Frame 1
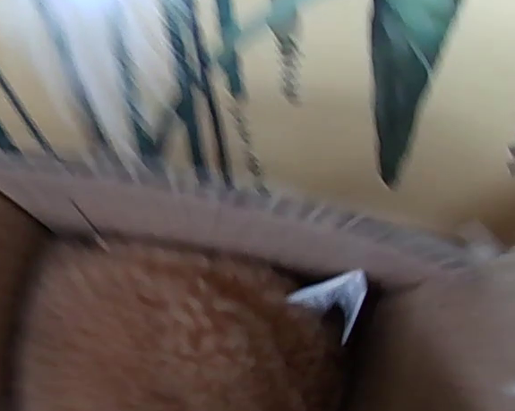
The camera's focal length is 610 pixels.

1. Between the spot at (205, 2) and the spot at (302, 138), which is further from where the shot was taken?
the spot at (302, 138)
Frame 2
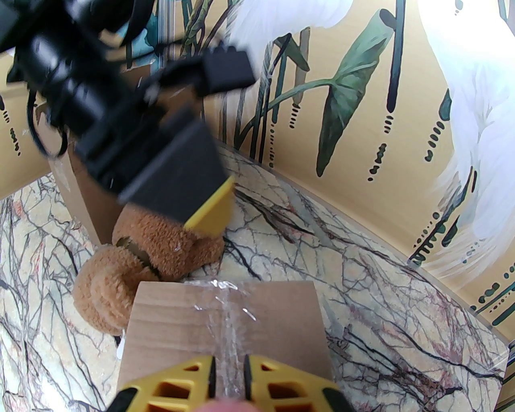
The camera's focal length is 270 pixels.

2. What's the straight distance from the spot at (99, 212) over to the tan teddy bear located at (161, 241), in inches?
4.7 in
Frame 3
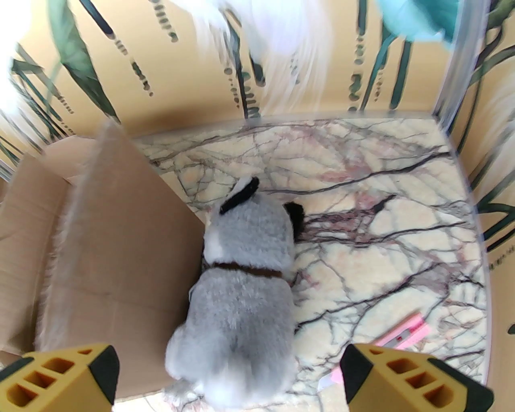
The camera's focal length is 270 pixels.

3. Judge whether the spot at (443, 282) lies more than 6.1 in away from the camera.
yes
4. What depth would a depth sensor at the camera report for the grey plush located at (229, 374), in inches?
6.8 in
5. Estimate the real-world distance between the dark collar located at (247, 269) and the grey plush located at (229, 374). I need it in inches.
4.2 in
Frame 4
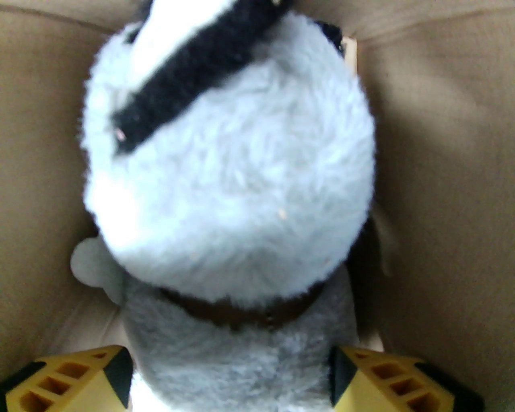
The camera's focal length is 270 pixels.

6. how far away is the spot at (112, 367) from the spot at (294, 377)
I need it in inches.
2.4 in
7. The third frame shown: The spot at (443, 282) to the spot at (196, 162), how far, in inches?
17.3 in
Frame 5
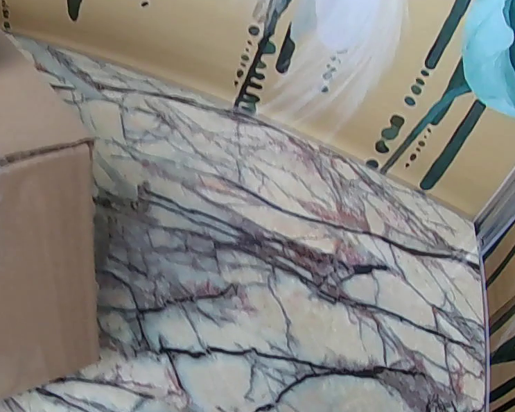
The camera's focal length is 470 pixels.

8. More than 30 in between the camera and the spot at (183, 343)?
no
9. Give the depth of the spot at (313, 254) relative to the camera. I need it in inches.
18.4 in
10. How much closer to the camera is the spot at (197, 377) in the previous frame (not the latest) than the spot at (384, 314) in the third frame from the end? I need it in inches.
8.2 in
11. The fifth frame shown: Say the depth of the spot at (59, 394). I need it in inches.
11.4 in
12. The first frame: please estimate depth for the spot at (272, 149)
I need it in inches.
20.5 in
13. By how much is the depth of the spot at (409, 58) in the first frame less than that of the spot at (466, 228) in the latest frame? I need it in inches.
7.7 in
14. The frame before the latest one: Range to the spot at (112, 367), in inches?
2.6 in
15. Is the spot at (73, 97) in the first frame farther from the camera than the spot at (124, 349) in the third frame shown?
yes
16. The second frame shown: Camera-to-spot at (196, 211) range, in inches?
5.5 in
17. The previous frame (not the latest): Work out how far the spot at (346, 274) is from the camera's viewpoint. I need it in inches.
3.7 in
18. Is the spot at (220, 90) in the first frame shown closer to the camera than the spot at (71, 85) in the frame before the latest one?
no
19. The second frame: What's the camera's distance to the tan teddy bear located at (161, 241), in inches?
11.9 in
